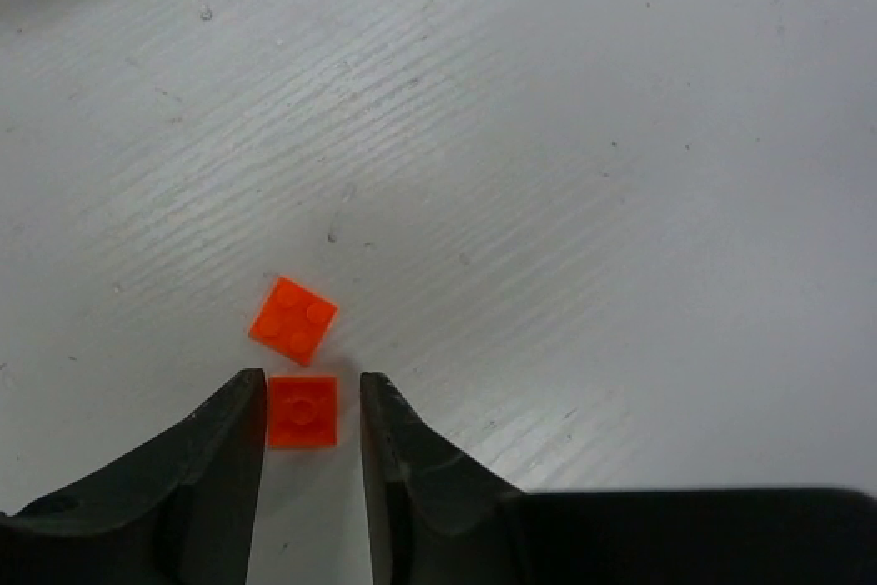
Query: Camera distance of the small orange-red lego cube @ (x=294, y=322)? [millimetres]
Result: It's 155 millimeters away.
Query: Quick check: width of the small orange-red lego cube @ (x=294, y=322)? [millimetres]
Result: Maybe 16 millimeters.
